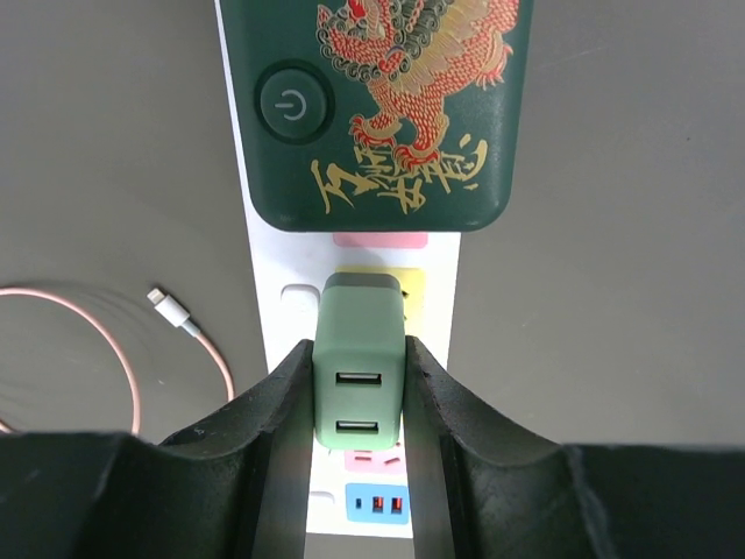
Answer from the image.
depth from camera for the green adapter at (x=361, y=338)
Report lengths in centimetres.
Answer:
Roughly 12.2 centimetres.
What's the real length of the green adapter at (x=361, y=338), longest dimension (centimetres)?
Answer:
Roughly 5.5 centimetres.
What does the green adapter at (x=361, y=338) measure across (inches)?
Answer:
Roughly 0.9 inches.
